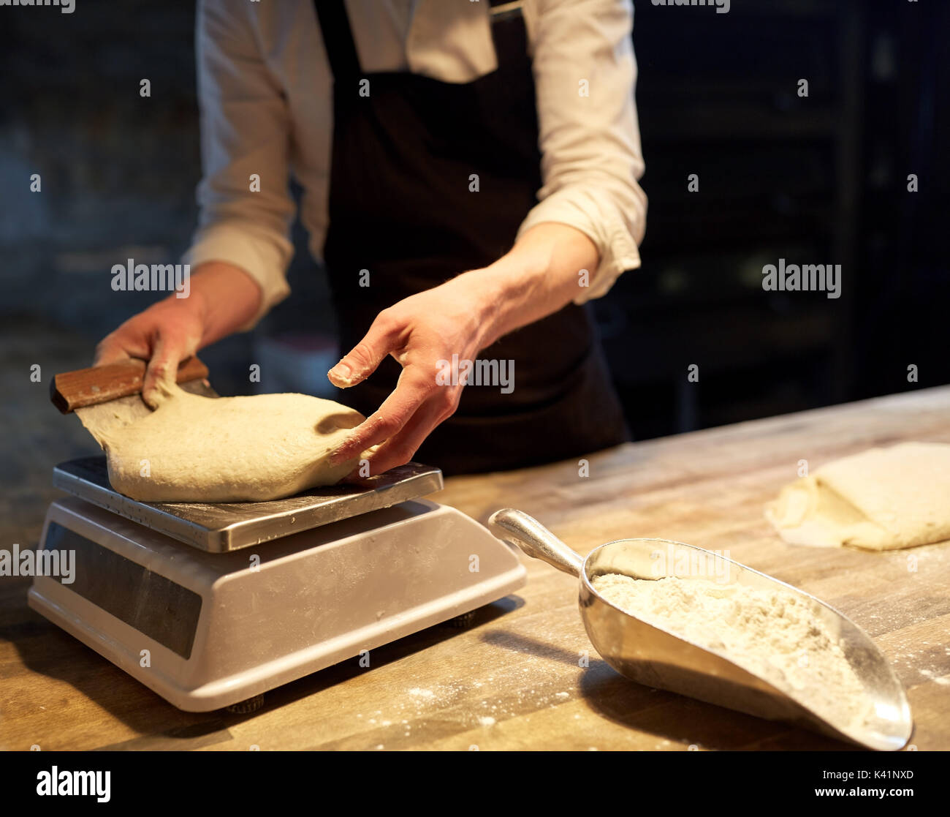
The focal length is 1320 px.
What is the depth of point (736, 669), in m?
0.878
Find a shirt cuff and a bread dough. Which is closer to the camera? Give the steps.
Shirt cuff: at (597, 230), depth ≈ 124.9 cm
Bread dough: at (227, 448), depth ≈ 102.2 cm
Comparison: 102.2 < 124.9
Answer: bread dough
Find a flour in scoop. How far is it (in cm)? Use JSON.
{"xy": [750, 636], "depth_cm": 92.5}
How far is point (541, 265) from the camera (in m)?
1.199
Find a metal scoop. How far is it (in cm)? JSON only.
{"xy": [702, 662], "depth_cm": 89.4}
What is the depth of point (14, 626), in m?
1.097
